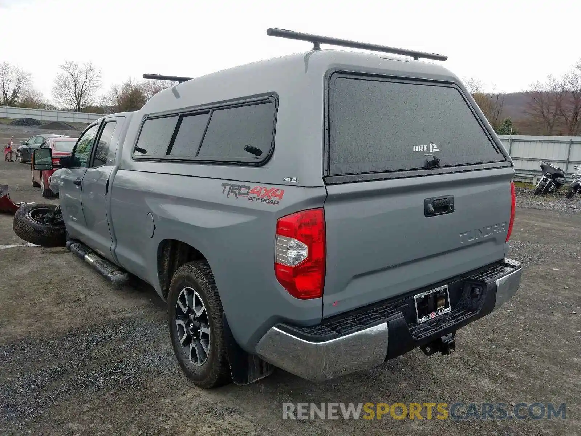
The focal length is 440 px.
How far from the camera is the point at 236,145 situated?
8.86 ft

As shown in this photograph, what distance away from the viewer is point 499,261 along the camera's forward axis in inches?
125

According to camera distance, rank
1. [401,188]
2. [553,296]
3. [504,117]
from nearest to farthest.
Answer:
[401,188] < [553,296] < [504,117]

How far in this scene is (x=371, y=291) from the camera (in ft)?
7.86

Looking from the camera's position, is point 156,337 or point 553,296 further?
point 553,296

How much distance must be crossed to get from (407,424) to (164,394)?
155 centimetres

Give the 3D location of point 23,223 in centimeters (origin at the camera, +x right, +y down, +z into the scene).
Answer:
(-367, 8, 604)

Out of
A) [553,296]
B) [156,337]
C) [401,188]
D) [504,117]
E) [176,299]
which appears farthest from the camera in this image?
[504,117]

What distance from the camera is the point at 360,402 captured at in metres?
2.85

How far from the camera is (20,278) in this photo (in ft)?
16.5

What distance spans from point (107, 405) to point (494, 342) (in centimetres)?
302

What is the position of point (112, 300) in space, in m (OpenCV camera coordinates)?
(-1.81, 0.84, 4.48)

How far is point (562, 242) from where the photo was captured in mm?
7324

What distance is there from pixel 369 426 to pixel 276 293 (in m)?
1.09

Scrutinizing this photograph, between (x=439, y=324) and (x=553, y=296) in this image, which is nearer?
(x=439, y=324)

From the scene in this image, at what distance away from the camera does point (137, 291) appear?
4.75 m

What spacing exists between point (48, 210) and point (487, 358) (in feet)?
20.6

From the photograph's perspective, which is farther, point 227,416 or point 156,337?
point 156,337

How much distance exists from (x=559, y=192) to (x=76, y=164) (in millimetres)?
14029

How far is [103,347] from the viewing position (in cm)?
350

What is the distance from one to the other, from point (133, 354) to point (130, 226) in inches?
41.3

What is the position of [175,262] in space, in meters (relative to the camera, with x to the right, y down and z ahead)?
(-0.86, 0.34, 3.30)

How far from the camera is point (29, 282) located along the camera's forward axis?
4902mm
